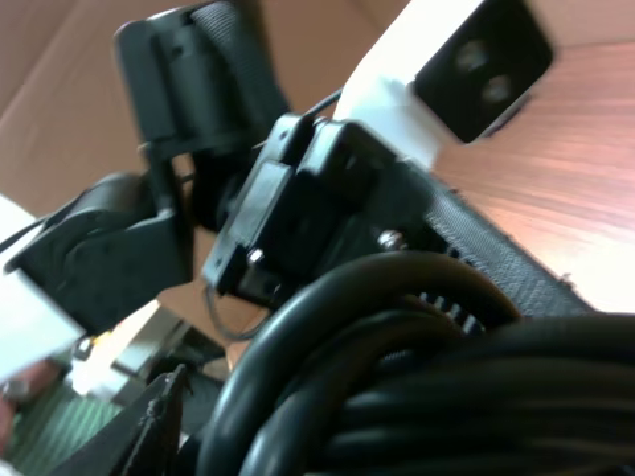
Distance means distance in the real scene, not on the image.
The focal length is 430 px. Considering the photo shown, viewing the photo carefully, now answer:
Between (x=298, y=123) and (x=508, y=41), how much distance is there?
2.85 inches

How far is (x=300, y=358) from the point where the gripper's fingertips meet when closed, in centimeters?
3.4

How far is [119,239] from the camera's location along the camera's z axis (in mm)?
186

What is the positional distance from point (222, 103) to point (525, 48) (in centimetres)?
11.5

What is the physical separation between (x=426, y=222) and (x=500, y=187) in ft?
1.797

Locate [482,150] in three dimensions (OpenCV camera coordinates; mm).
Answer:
(254, -137, 695)

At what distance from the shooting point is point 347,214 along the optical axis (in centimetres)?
13.4

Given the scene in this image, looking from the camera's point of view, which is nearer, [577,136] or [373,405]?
[373,405]

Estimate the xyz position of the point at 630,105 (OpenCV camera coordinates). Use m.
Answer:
(0.369, -0.158, 0.545)

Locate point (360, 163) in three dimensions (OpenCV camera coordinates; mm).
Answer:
(12, -22, 130)

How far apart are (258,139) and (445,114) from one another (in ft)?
0.272

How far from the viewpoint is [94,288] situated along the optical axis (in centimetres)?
19.4

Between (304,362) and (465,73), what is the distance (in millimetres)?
118

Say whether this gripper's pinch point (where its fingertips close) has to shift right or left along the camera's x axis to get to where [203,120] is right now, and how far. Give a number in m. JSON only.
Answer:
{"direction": "left", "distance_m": 0.041}

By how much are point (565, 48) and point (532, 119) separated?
146mm

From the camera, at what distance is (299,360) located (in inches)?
2.56

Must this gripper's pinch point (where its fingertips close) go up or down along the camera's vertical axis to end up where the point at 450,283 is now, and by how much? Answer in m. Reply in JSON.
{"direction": "up", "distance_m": 0.026}

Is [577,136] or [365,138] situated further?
[577,136]

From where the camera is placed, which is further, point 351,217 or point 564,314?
point 351,217

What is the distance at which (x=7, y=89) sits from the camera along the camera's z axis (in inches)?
24.79

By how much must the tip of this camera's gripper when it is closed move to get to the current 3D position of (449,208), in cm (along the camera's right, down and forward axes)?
(4.5, -4.2, 2.3)

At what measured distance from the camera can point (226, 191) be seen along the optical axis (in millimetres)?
198

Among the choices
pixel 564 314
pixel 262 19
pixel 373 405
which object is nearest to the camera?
pixel 373 405

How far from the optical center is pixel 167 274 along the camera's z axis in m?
0.197

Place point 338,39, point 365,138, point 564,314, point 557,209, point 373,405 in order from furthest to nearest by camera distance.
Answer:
point 338,39 → point 557,209 → point 365,138 → point 564,314 → point 373,405

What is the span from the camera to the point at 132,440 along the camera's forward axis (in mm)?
61

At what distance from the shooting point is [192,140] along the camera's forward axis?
191 millimetres
